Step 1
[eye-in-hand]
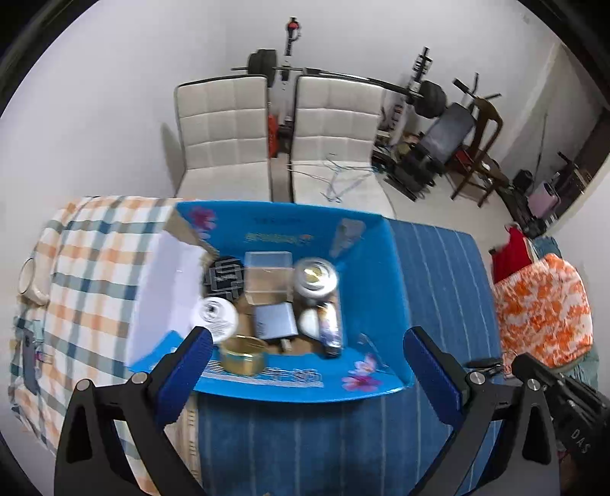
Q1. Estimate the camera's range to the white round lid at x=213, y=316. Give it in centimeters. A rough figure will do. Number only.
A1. 31

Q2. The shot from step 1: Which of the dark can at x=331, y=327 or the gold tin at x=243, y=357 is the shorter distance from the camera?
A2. gold tin

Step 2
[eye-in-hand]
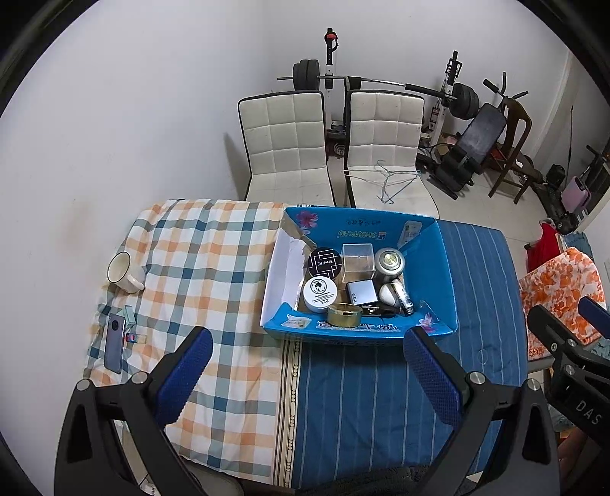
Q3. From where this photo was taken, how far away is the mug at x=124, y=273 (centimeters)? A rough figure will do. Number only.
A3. 49

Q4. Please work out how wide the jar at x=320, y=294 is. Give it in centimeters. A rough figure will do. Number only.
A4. 7

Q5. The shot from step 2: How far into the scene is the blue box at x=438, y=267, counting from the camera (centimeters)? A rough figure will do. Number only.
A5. 42

